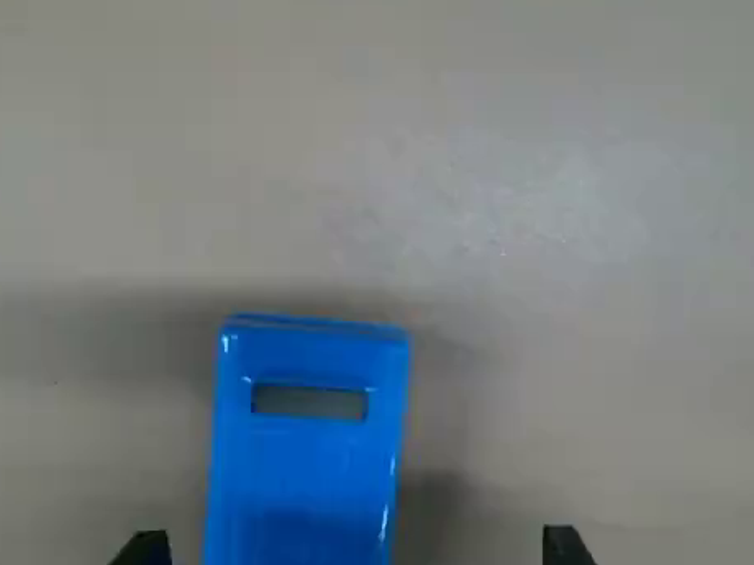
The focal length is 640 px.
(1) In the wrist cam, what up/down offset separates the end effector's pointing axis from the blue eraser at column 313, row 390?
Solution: up by 32 mm
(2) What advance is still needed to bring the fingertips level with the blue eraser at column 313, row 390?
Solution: 17 mm
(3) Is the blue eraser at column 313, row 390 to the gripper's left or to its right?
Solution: left
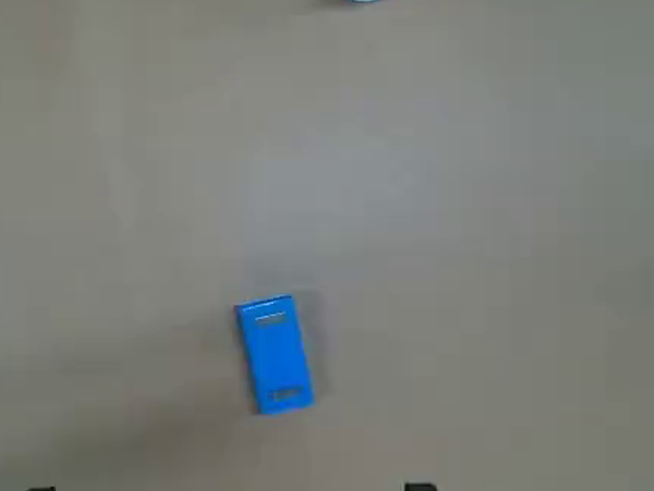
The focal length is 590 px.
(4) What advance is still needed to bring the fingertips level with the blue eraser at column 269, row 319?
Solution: 396 mm
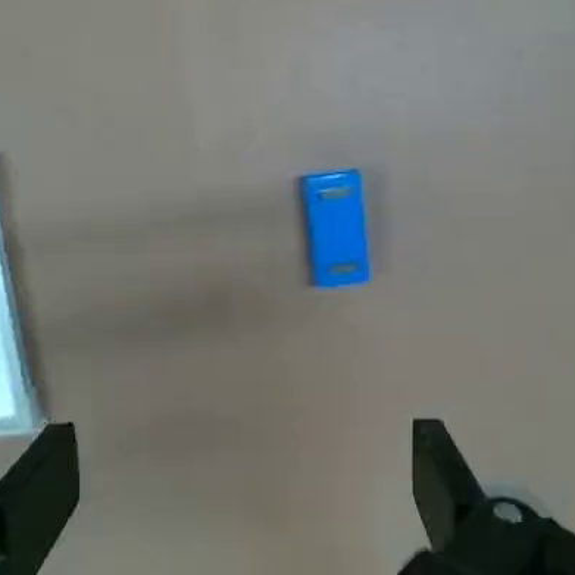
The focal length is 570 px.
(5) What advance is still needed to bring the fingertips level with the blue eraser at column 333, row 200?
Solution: 378 mm
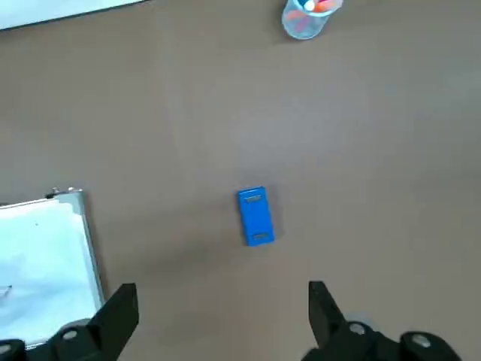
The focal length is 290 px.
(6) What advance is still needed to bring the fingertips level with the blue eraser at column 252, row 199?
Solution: 392 mm
